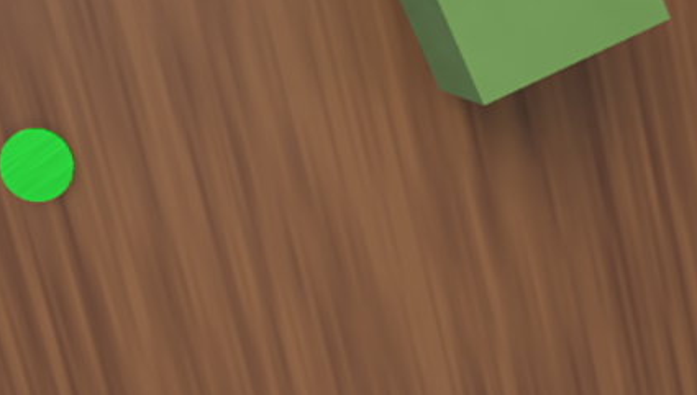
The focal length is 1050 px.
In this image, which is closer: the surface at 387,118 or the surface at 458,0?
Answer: the surface at 458,0
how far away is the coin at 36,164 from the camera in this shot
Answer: 11.2 inches
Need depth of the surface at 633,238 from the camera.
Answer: 11.9 inches
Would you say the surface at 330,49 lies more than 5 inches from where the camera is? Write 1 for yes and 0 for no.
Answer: 1
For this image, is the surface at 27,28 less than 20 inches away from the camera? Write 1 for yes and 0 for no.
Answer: 1
